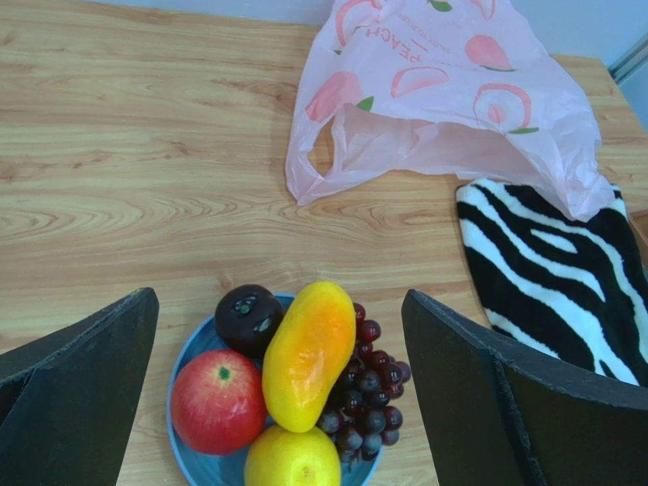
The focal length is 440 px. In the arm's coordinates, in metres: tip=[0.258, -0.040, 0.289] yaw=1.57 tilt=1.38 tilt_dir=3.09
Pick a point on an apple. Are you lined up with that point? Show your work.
Apple: at (217, 400)
Spot straight below the gripper: (216, 400)
Gap right in the image ≈ 0.000 m
Gap up in the image ≈ 0.000 m
Image right, in the arm's axes = (cos(yaw), sin(yaw)) = (cos(1.57), sin(1.57)) = (0.001, 1.000)
Image up, in the arm's axes = (-sin(yaw), cos(yaw)) = (-1.000, 0.001)
Move = gap right × image right + gap up × image up = 0.000 × (0.001, 1.000) + 0.000 × (-1.000, 0.001) = (0.000, 0.000) m
Target = tip + move = (0.258, -0.040) + (0.000, 0.000) = (0.258, -0.040) m
Distance to move = √(0.000² + 0.000²) = 0.000 m
Lined up (within 0.02 m)? 0.000 < 0.02, so yes
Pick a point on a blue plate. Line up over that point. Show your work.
Blue plate: at (202, 466)
Spot straight below the gripper: (216, 400)
Gap right in the image ≈ -0.003 m
Gap up in the image ≈ -0.043 m
Image right, in the arm's axes = (cos(yaw), sin(yaw)) = (cos(1.57), sin(1.57)) = (0.001, 1.000)
Image up, in the arm's axes = (-sin(yaw), cos(yaw)) = (-1.000, 0.001)
Move = gap right × image right + gap up × image up = -0.003 × (0.001, 1.000) + (-0.043) × (-1.000, 0.001) = (0.043, -0.003) m
Target = tip + move = (0.258, -0.040) + (0.043, -0.003) = (0.301, -0.043) m
Distance to move = √(0.043² + (-0.003)²) = 0.043 m
Lined up before moving (within 0.02 m)? 0.043 ≥ 0.02, so no
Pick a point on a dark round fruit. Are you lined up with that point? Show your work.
Dark round fruit: at (391, 412)
Spot straight below the gripper: (216, 400)
Gap right in the image ≈ 0.147 m
Gap up in the image ≈ -0.001 m
Image right, in the arm's axes = (cos(yaw), sin(yaw)) = (cos(1.57), sin(1.57)) = (0.001, 1.000)
Image up, in the arm's axes = (-sin(yaw), cos(yaw)) = (-1.000, 0.001)
Move = gap right × image right + gap up × image up = 0.147 × (0.001, 1.000) + (-0.001) × (-1.000, 0.001) = (0.001, 0.147) m
Target = tip + move = (0.258, -0.040) + (0.001, 0.147) = (0.259, 0.107) m
Distance to move = √(0.001² + 0.147²) = 0.147 m
Lined up (within 0.02 m)? 0.147 ≥ 0.02, so no
